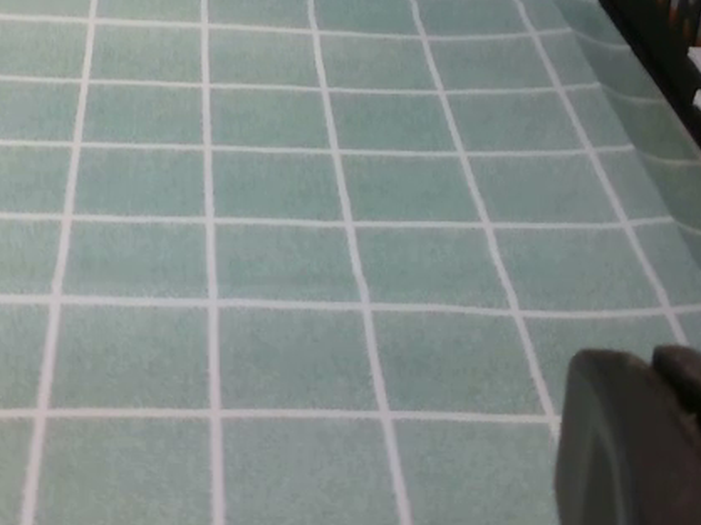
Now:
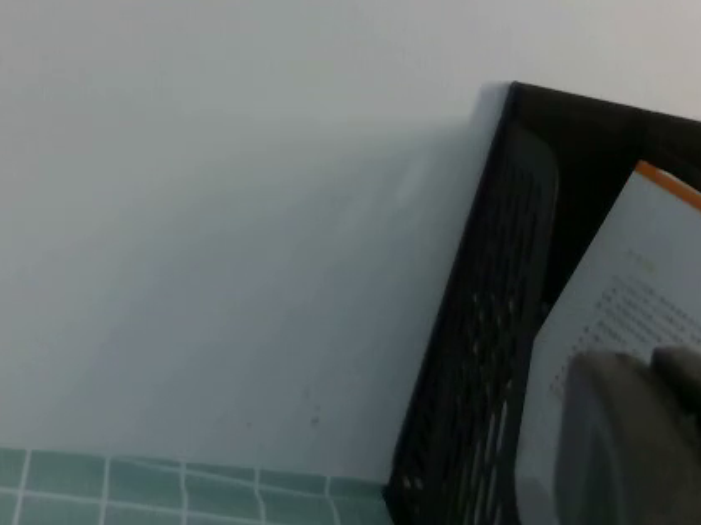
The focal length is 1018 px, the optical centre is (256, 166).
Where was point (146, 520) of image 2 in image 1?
out of view
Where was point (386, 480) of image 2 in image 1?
out of view
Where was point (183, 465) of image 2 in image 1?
out of view
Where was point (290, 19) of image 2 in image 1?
out of view
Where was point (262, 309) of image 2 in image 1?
out of view
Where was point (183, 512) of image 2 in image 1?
out of view
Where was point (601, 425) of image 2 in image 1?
on the gripper
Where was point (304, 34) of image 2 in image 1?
out of view
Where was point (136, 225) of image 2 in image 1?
out of view
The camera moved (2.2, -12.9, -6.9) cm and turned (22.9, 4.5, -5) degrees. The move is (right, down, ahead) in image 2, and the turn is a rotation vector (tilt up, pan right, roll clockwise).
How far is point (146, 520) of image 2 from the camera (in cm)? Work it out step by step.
In image 1: out of view, so can't triangulate
Estimated depth: about 61.5 cm
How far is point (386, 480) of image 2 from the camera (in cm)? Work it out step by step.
In image 1: out of view, so can't triangulate
Estimated depth: about 70.2 cm
